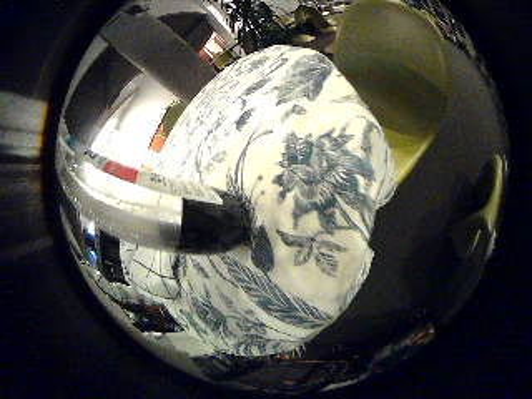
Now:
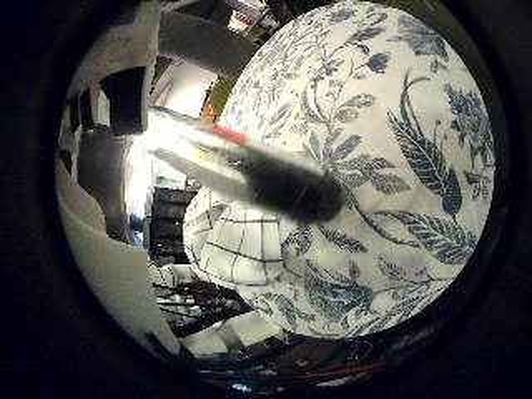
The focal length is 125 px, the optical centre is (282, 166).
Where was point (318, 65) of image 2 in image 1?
[215, 118]
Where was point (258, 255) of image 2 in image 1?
[159, 271]
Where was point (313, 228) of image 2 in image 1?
[186, 257]
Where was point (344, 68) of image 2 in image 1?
[224, 124]
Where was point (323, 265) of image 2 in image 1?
[194, 285]
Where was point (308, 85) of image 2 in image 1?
[204, 136]
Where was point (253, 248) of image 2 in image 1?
[157, 266]
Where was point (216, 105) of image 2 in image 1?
[167, 129]
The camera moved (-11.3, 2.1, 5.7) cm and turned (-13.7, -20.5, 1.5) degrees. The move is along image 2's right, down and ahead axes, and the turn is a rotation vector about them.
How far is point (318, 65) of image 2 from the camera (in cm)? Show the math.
In image 1: (215, 118)
Lens distortion: too large to triangulate
Estimated depth ≈ 16.6 cm
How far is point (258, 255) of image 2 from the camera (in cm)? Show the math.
In image 1: (159, 271)
Lens distortion: too large to triangulate
Estimated depth ≈ 14.9 cm
